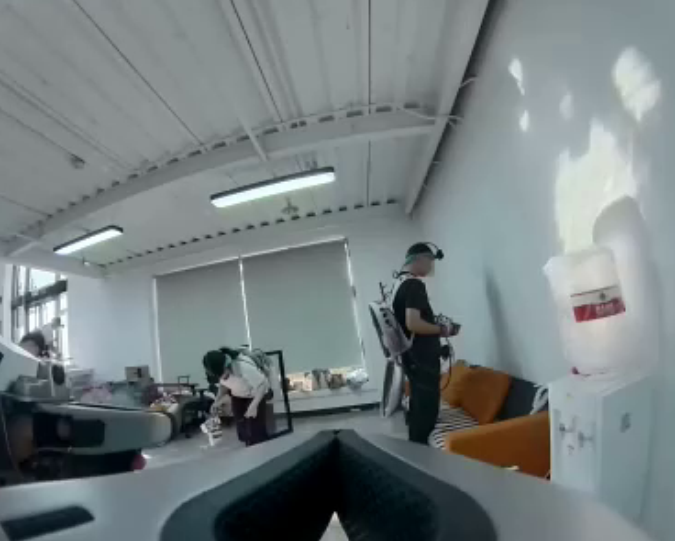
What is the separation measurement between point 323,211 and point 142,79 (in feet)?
9.26

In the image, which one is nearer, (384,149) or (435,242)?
(384,149)

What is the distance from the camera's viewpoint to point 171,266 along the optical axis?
4182 mm

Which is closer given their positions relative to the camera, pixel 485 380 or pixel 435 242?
pixel 485 380

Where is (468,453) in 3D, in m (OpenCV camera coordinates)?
(0.695, 0.959, 1.186)

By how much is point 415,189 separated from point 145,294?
14.588 ft

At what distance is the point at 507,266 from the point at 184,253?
14.362ft

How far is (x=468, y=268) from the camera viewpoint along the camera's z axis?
2400 millimetres

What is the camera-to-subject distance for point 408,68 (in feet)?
5.74

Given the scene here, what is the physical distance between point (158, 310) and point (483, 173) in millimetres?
4812

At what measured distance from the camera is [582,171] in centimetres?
92.8

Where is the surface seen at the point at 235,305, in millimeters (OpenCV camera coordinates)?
(-1551, 513, 4051)

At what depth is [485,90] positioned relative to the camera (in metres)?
1.55

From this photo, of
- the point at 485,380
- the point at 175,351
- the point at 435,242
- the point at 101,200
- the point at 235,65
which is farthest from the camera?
the point at 175,351

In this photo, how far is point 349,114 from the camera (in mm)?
2179

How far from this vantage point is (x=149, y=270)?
13.763ft

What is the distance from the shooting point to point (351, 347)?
3.80 meters

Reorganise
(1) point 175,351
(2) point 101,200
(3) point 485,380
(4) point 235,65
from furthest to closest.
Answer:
(1) point 175,351 > (2) point 101,200 > (3) point 485,380 > (4) point 235,65

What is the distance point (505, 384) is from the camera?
166.7 cm

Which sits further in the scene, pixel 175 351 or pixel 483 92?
pixel 175 351

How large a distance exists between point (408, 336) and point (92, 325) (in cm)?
551.4

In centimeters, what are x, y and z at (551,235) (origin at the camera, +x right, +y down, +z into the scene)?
(109.9, -20.3, 121.8)

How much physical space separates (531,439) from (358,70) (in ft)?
8.39
